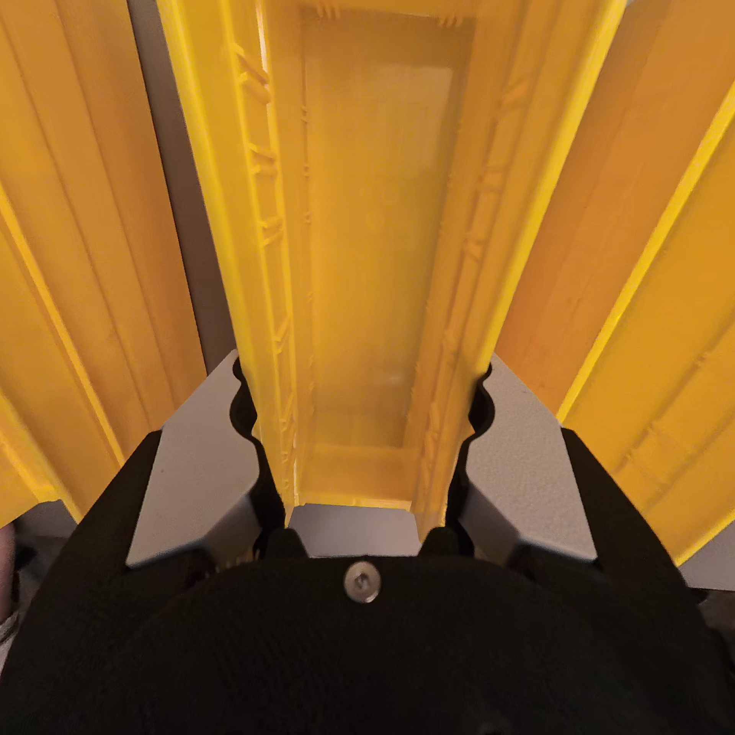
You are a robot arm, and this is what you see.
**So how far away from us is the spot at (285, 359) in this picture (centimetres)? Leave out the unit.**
15.1

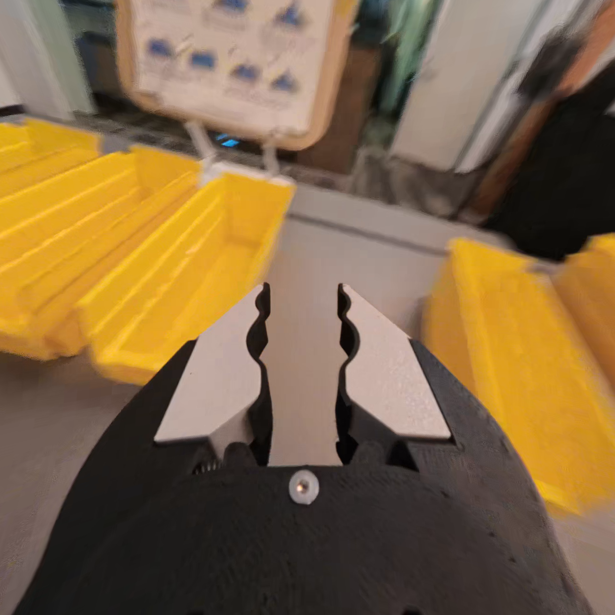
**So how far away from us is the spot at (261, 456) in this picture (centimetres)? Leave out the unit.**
22.7

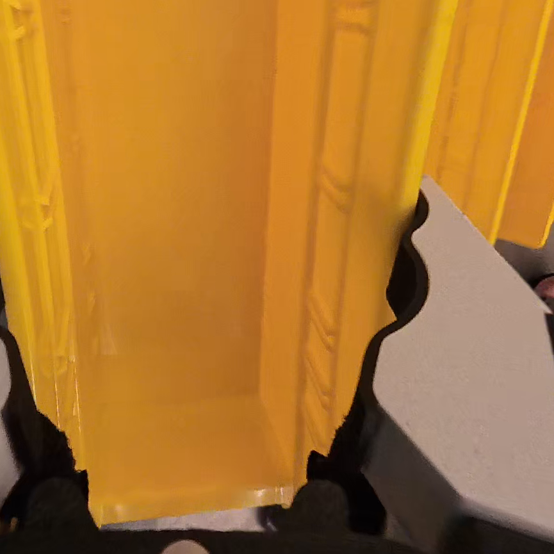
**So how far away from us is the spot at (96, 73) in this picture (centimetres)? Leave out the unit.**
17.0

